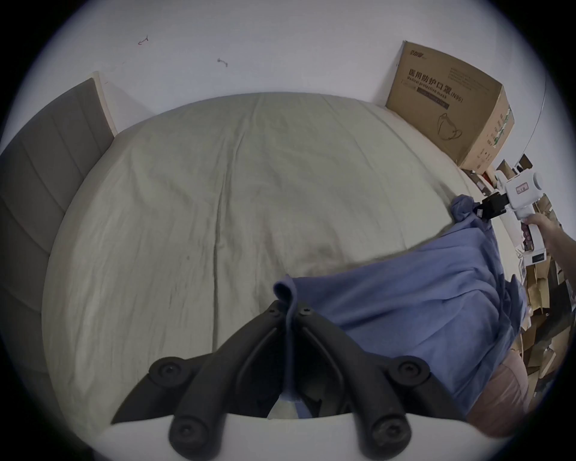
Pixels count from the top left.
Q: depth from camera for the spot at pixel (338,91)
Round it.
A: It's 67 cm away.
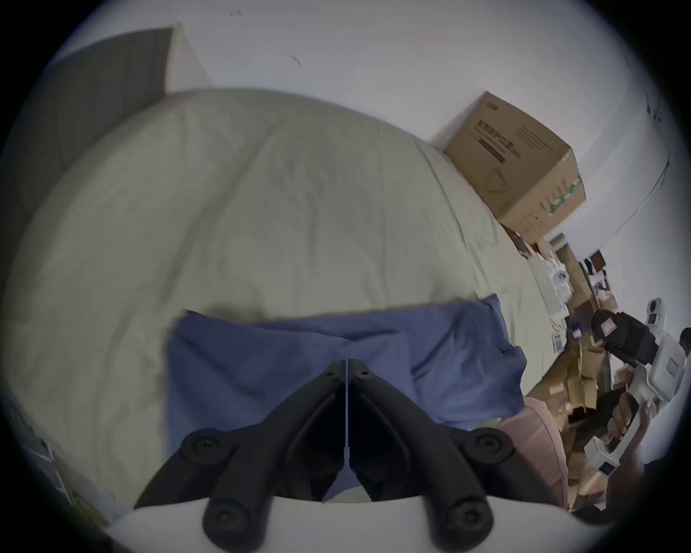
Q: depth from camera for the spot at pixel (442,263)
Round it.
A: It's 32 cm away.
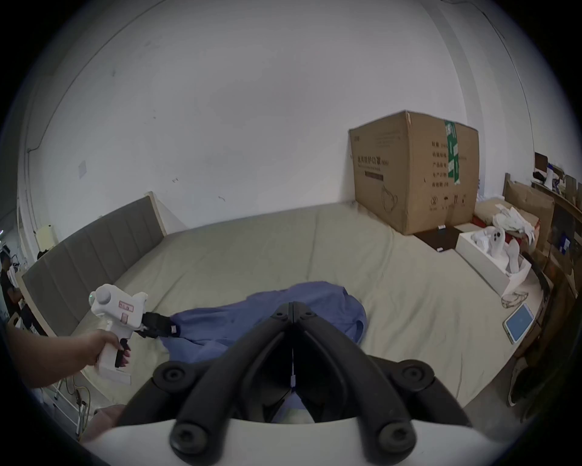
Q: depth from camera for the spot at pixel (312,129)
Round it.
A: It's 96 cm away.
